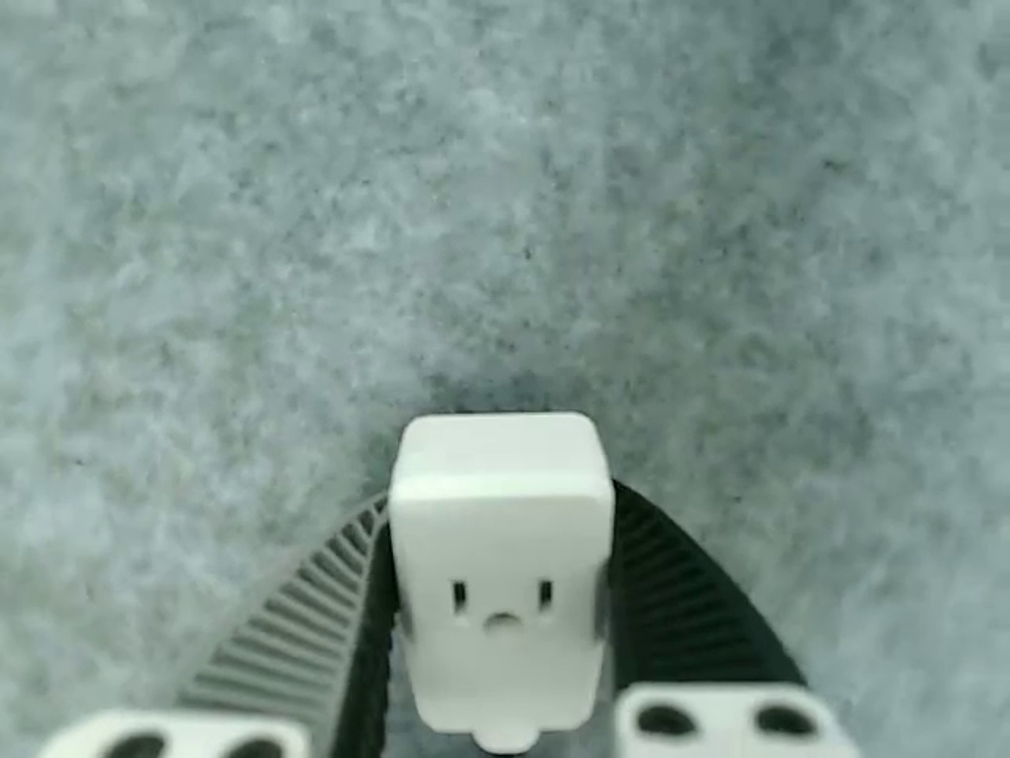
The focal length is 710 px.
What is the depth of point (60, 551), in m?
0.11
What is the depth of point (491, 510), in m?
0.09
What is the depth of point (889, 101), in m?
0.13
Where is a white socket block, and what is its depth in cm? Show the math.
Pixel: (502, 496)
Edges: (400, 583), (603, 583)
Size in the image = 603 - 400 = 203 px
True size ≈ 2.8 cm
Distance = focal length * true size / size in the image = 710 * 2.8 / 203 = 9.8 cm
